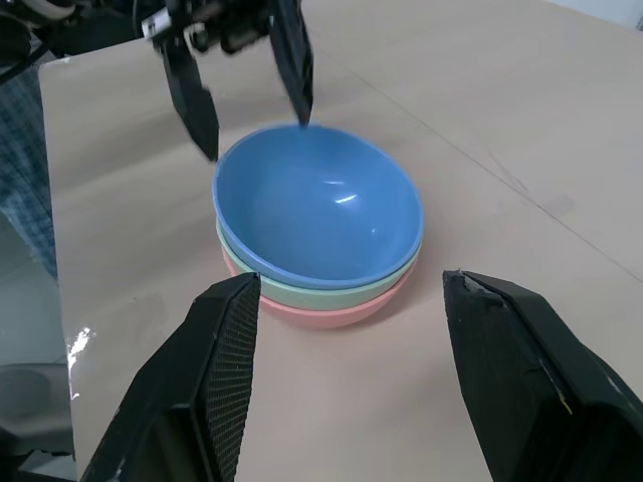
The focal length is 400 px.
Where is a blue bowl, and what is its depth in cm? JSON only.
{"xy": [317, 210], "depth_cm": 30.2}
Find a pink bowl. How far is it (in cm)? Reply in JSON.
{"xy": [308, 318], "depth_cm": 23.4}
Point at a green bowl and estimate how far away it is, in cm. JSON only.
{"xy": [323, 300], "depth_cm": 22.0}
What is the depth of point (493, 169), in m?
0.371
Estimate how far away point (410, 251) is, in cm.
23.5
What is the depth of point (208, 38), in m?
0.225
